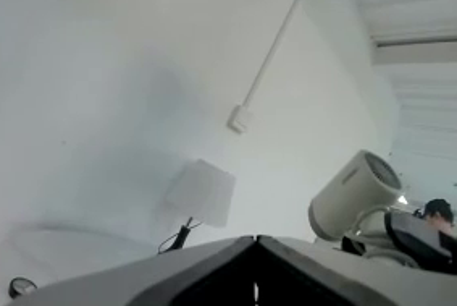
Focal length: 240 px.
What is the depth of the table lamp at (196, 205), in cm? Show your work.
Actual size ≈ 20.2 cm
Edge pixels: (166, 199), (228, 213)
Apparent size = √((228 - 166)² + (213 - 199)²) = 64 px
Distance = focal length × actual size / apparent size = 240 × 20.2 / 64 = 75.8 cm
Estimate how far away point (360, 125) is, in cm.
181.8
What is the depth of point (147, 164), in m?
0.787
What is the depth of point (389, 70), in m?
1.982
